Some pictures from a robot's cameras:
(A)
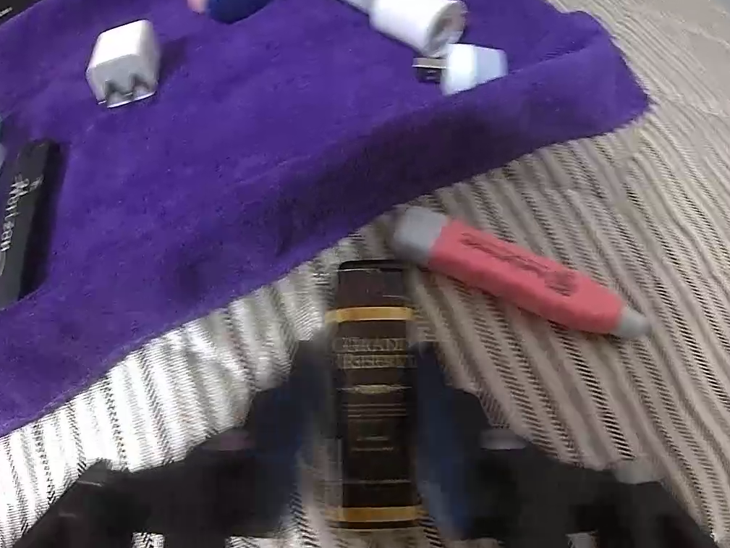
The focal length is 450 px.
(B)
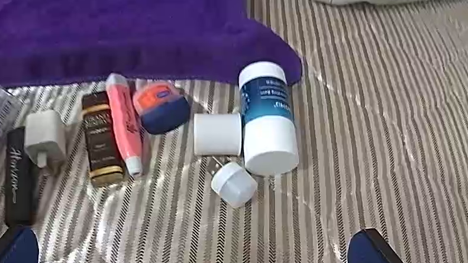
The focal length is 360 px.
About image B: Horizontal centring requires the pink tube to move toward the right.
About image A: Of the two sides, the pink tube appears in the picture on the right.
